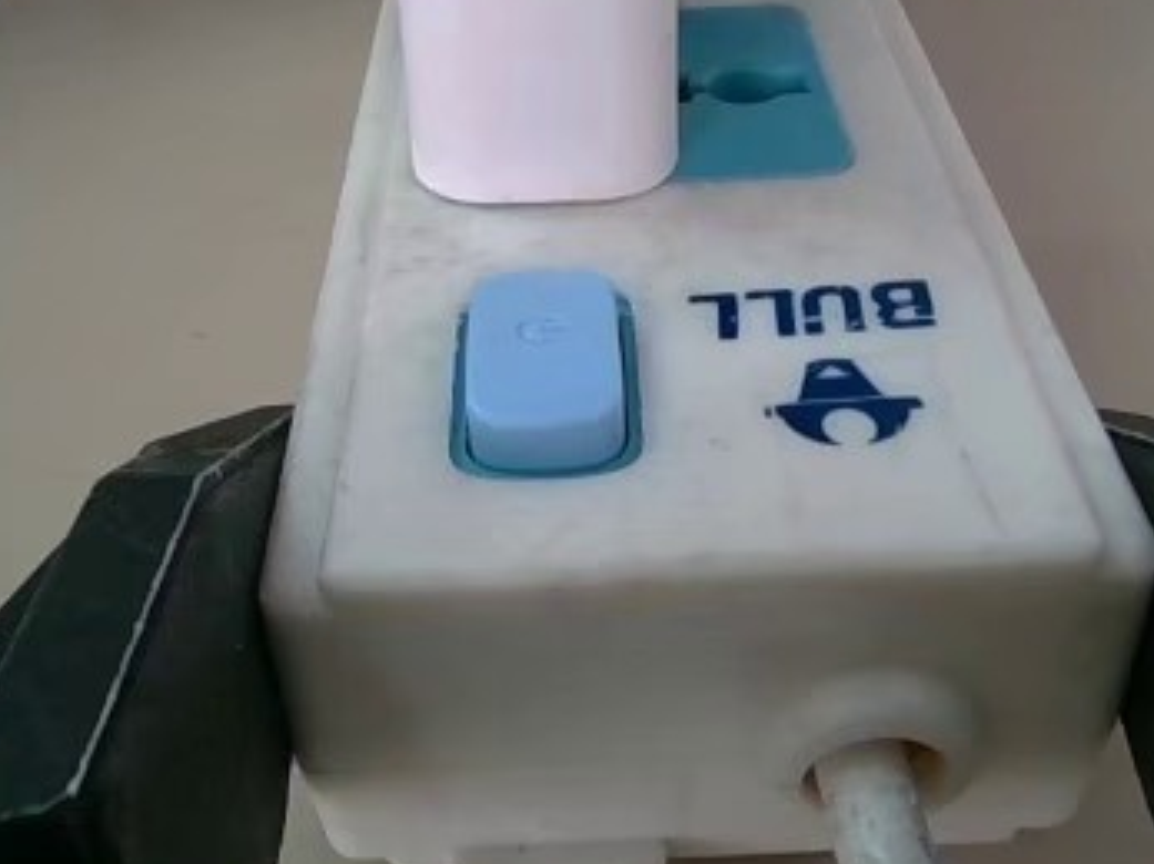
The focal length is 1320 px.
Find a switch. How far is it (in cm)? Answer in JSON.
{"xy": [543, 367], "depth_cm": 8.9}
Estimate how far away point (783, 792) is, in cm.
8.9
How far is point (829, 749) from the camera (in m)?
0.085
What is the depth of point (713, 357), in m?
0.094
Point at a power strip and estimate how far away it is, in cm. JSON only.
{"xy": [853, 523], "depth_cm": 8.1}
